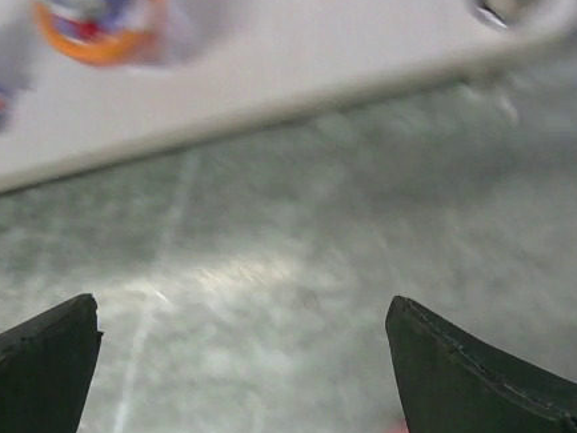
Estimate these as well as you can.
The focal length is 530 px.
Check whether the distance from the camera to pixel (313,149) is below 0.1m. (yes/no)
no

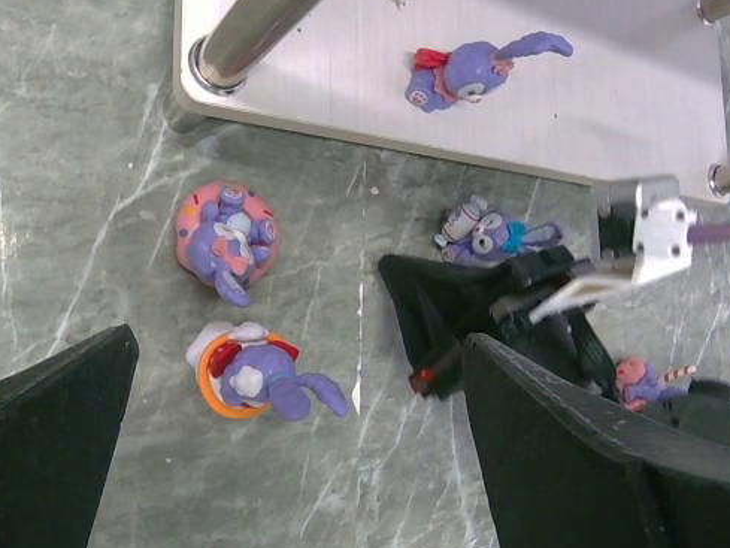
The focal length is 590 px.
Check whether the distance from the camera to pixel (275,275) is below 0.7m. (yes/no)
yes

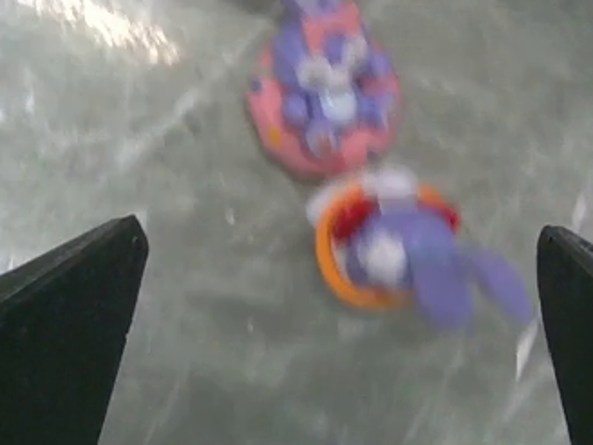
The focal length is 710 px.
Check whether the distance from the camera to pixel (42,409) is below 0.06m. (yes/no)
no

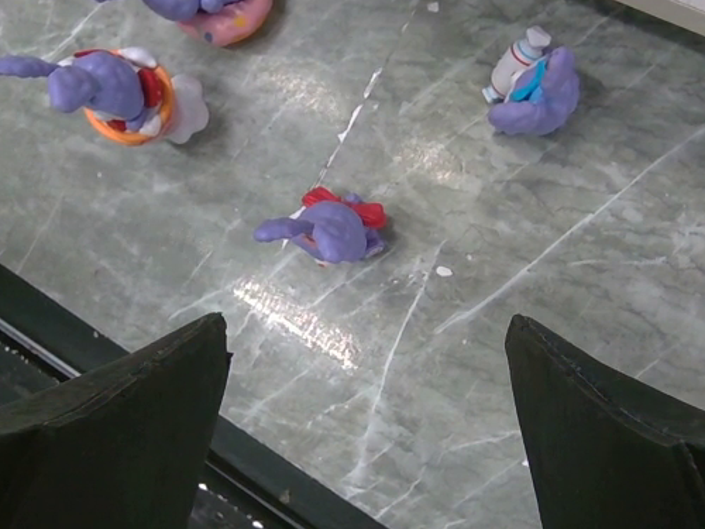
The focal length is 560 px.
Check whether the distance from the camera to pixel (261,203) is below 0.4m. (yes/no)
yes

